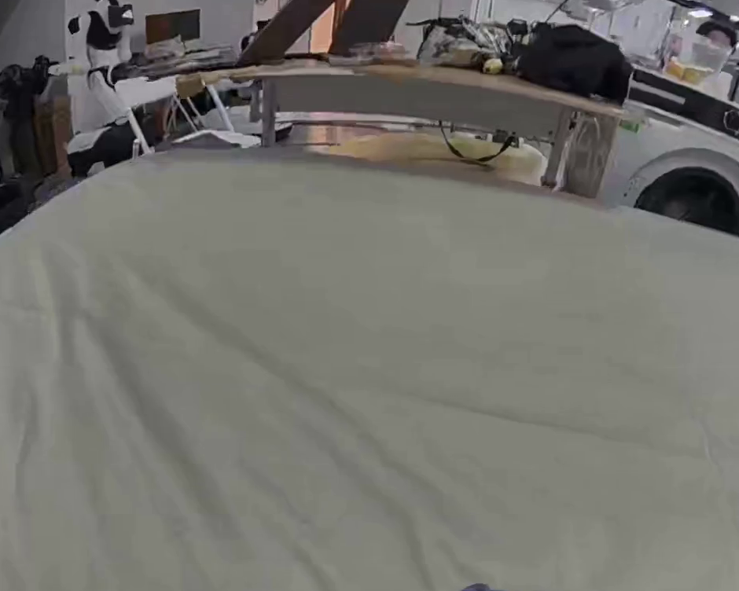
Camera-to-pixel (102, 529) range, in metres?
about 0.208 meters
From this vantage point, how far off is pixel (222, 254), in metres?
about 0.479 meters
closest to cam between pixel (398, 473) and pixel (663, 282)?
pixel (398, 473)
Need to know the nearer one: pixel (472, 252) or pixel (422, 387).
pixel (422, 387)
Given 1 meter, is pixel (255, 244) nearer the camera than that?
yep
